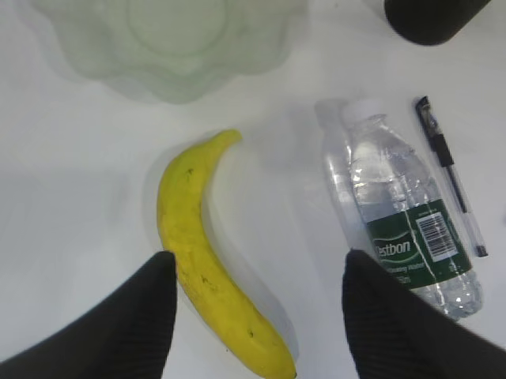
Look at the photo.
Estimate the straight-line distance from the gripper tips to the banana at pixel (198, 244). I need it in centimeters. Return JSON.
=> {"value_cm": 16.3}
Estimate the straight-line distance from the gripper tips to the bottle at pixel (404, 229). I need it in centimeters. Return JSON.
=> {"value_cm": 19.0}
